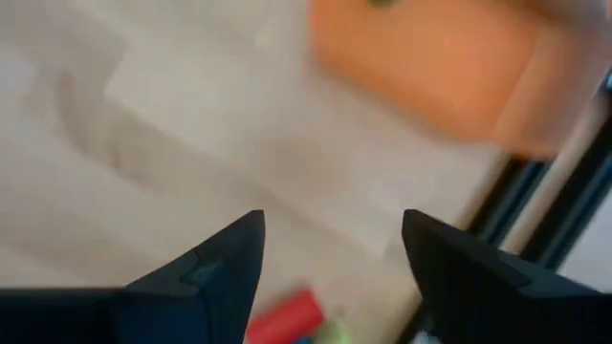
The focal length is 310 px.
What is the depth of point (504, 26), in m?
0.24
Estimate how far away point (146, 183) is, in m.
0.24
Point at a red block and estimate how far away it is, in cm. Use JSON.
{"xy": [282, 320], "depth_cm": 23.4}
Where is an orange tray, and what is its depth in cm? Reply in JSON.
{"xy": [430, 67], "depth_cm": 24.2}
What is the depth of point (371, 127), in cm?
24.7
